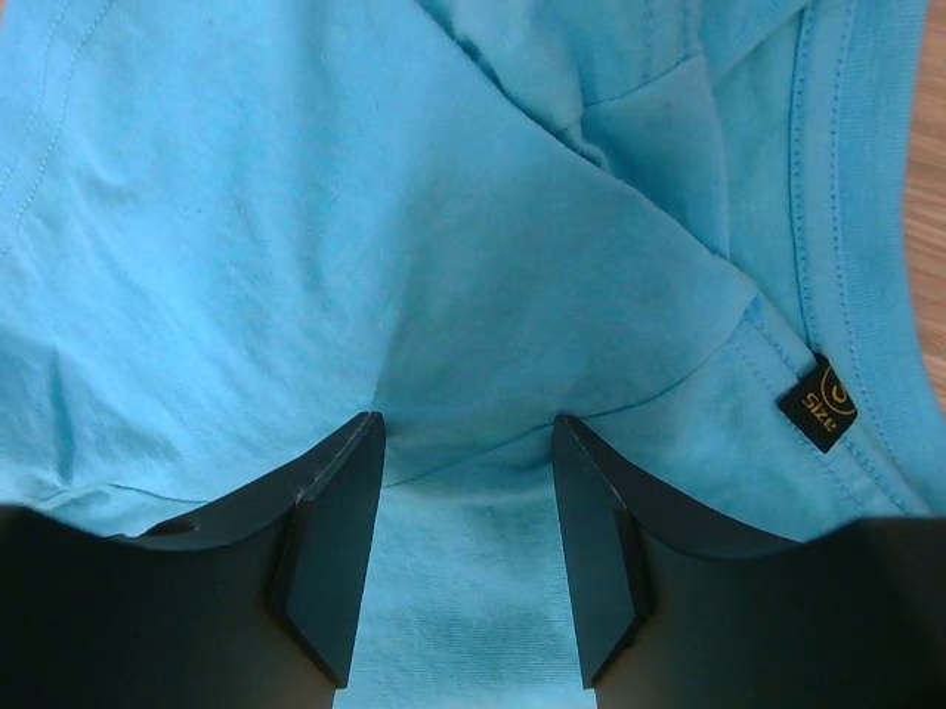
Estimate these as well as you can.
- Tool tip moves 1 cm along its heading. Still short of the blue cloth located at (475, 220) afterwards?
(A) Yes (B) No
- (A) Yes
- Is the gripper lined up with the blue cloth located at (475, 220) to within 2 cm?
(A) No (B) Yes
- (A) No
